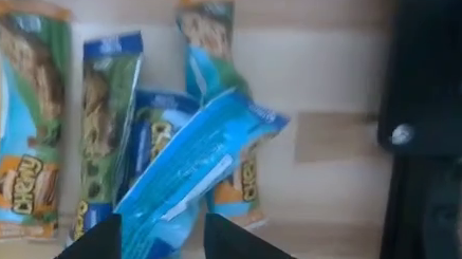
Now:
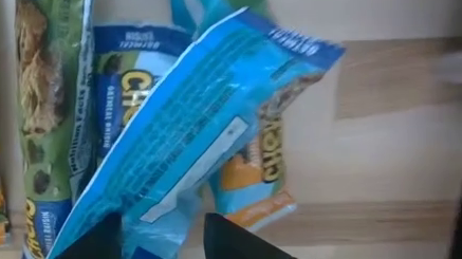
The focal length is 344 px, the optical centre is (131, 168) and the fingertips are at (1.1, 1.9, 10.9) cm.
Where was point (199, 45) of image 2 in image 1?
[205, 110]
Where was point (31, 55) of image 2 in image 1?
[94, 106]
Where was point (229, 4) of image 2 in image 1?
[224, 85]
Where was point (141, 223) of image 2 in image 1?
[160, 221]
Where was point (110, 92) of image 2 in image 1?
[143, 133]
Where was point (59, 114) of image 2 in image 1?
[111, 145]
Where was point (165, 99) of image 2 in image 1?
[182, 141]
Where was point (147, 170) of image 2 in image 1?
[169, 185]
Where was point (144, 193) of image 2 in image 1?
[166, 199]
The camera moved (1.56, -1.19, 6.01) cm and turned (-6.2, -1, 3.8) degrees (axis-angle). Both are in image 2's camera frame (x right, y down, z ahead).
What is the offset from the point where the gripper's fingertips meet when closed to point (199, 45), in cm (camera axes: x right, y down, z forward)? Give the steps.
Match in image 1: (205, 110)
Lens distortion: small
With the camera's turn undone = (205, 110) rotated by (6.2, 1, -3.8) degrees = (208, 65)
Disparity in y = 65 - 45 = 20 px
Pixels from centre = 65 - 168 = -103 px
Depth = (focal length · move down - pixels from centre · move ahead) / disparity = (344 · (-1.19) - (-103) · 6.01) / 20 = (-409.36 - (-619.03)) / 20 = 209.67 / 20 = 10.5 cm
Right of the camera = (x - centre x) · depth / focal length = (199 - 131) · 10.5 / 344 = 2.1 cm
Down from the camera = (y - centre y) · depth / focal length = (45 - 168) · 10.5 / 344 = -3.8 cm
From the fingertips = (right, down, depth) - fingertips = (2.1, -3.8, 10.5) - (1.1, 1.9, 10.9) = (1.0, -5.7, -0.4) cm
If I closed now, would that point be between the fingertips? no
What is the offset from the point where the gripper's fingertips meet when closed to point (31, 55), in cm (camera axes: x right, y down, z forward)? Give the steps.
Match in image 1: (94, 106)
Lens distortion: small
With the camera's turn undone = (94, 106) rotated by (6.2, 1, -3.8) degrees = (94, 69)
Disparity in x = 94 - 31 = 63 px
Pixels from centre = 94 - 131 = -37 px
Depth = (focal length · move right - pixels from centre · move ahead) / disparity = (344 · 1.56 - (-37) · 6.01) / 63 = (536.64 - (-222.37)) / 63 = 759.01 / 63 = 12.0 cm
Right of the camera = (x - centre x) · depth / focal length = (31 - 131) · 12.0 / 344 = -3.5 cm
Down from the camera = (y - centre y) · depth / focal length = (55 - 168) · 12.0 / 344 = -3.9 cm
From the fingertips = (right, down, depth) - fingertips = (-3.5, -3.9, 12.0) - (1.1, 1.9, 10.9) = (-4.6, -5.8, 1.1) cm
If I closed now, would that point be between the fingertips? no
